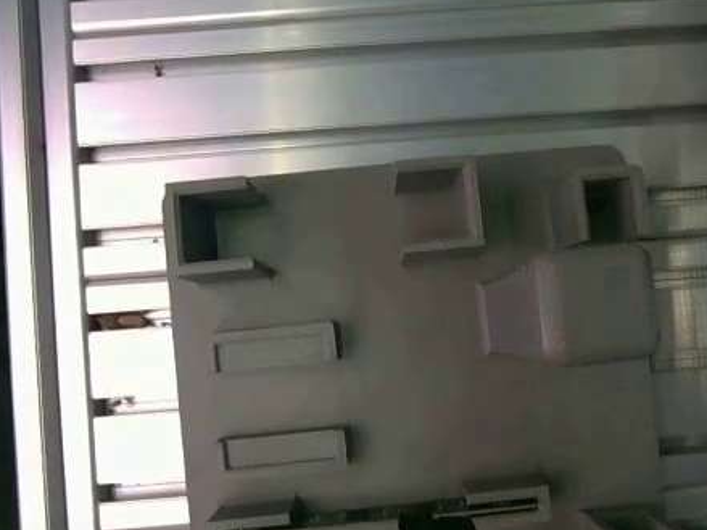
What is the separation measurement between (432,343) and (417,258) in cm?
4.1

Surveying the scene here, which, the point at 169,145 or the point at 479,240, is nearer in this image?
the point at 479,240

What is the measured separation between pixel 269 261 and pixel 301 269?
0.01 m

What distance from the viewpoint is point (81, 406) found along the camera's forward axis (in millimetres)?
302

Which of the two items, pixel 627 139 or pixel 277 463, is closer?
pixel 277 463

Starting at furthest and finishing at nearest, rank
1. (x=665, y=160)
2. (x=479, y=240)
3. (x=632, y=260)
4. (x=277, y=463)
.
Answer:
(x=665, y=160) > (x=277, y=463) > (x=479, y=240) > (x=632, y=260)

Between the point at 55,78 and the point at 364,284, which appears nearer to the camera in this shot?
the point at 364,284

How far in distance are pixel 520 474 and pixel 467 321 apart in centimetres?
7.4

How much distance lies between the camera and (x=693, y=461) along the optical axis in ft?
0.94

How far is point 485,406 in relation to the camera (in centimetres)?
28.6

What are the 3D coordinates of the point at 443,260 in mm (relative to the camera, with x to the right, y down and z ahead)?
(42, -2, 292)

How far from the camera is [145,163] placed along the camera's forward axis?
310 mm

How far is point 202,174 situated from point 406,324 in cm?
12.0

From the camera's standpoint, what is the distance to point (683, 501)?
28.5 cm

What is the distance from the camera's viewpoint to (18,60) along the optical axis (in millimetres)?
317

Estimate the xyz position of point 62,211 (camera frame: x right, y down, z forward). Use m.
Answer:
(-0.137, -0.025, 0.310)

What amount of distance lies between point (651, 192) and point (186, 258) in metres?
0.22

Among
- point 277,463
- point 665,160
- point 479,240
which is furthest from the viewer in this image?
point 665,160

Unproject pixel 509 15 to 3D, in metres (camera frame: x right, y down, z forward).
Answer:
(0.076, -0.121, 0.311)

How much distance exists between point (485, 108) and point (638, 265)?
0.17 meters

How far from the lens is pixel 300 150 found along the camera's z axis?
12.15 inches

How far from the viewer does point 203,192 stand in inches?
10.39

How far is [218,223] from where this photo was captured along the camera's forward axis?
30.0 cm
